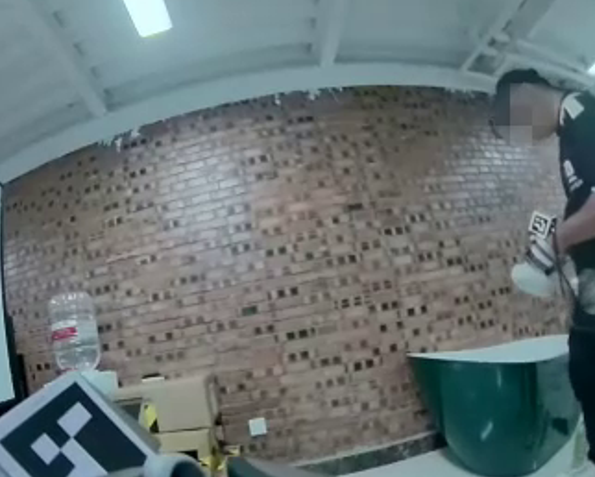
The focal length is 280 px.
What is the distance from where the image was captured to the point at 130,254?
4.900 ft

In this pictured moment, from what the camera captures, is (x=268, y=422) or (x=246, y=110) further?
(x=246, y=110)

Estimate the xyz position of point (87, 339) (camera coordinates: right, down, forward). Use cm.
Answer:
(-104.5, 47.5, 106.7)

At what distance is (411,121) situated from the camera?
2176 millimetres

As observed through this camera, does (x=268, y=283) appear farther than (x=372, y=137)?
No

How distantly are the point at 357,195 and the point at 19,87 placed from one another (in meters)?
2.478

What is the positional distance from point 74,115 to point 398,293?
270.7cm

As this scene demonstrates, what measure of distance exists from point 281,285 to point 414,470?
130.3cm

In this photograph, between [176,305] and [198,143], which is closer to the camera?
[176,305]

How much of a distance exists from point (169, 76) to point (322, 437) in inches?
106.83

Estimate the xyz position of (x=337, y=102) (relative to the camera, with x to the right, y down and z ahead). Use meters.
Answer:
(0.318, -0.975, 2.108)

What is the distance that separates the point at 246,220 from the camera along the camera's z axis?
1687 millimetres

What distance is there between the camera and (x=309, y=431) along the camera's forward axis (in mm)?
1366

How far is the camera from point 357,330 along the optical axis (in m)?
1.603

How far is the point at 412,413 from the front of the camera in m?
1.520

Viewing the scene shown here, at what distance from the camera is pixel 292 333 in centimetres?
152.4

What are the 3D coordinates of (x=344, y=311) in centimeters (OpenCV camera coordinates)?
(28.1, 40.4, 162.2)

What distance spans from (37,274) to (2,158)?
1.283m

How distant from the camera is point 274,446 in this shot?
1298 mm

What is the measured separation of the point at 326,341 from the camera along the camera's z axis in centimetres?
154.8

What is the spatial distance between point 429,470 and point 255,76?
2.765 meters
